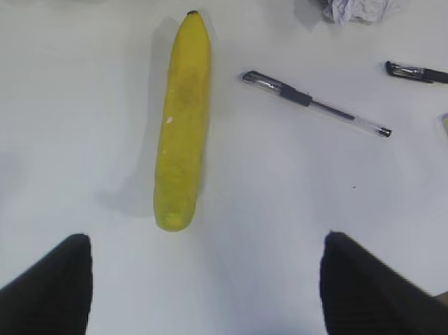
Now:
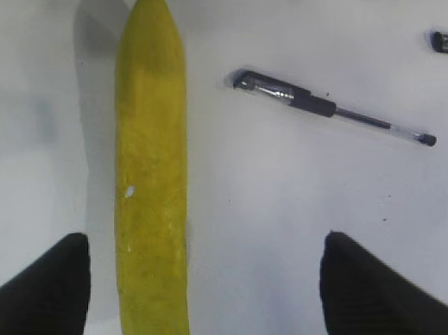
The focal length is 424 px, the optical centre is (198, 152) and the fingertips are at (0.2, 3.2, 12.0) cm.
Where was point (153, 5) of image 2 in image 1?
[194, 18]
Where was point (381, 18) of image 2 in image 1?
[346, 51]
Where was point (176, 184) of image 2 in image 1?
[199, 118]
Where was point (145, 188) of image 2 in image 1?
[179, 118]
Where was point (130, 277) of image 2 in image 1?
[163, 166]
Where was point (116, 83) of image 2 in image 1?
[169, 61]
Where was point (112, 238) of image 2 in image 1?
[156, 151]
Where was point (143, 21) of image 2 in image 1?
[188, 26]
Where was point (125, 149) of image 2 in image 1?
[169, 95]
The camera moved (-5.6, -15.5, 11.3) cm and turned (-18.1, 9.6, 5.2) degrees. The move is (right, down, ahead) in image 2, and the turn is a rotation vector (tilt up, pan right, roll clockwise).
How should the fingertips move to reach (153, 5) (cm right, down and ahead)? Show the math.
Match in image 1: (194, 18)
Lens distortion: small
With the camera's turn undone = (194, 18) rotated by (18.1, -9.6, -5.2) degrees = (93, -152)
Disparity in y = -152 - 5 = -157 px
Pixels from centre = -152 - 152 = -304 px
Depth = (focal length * move down - pixels from centre * move ahead) / disparity = (424 * (-15.5) - (-304) * 11.3) / (-157) = (-6572 - (-3435.2)) / (-157) = -3136.8 / (-157) = 20.0 cm
Right of the camera = (x - centre x) * depth / focal length = (153 - 198) * 20.0 / 424 = -2.1 cm
Down from the camera = (y - centre y) * depth / focal length = (5 - 152) * 20.0 / 424 = -6.9 cm
Offset = (right, down, depth) - fingertips = (-2.1, -6.9, 20.0) - (0.2, 3.2, 12.0) = (-2.3, -10.1, 8.0) cm
Between the fingers? no
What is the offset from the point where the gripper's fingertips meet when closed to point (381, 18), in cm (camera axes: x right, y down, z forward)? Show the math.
Match in image 1: (346, 51)
Lens distortion: small
With the camera's turn undone = (346, 51) rotated by (18.1, -9.6, -5.2) degrees = (268, -111)
Disparity in y = -111 - 18 = -129 px
Pixels from centre = -111 - 152 = -263 px
Depth = (focal length * move down - pixels from centre * move ahead) / disparity = (424 * (-15.5) - (-263) * 11.3) / (-129) = (-6572 - (-2971.9)) / (-129) = -3600.1 / (-129) = 27.9 cm
Right of the camera: about 11.9 cm
Down from the camera: about -8.7 cm
Offset = (right, down, depth) - fingertips = (11.9, -8.7, 27.9) - (0.2, 3.2, 12.0) = (11.7, -11.9, 15.9) cm
Between the fingers? no
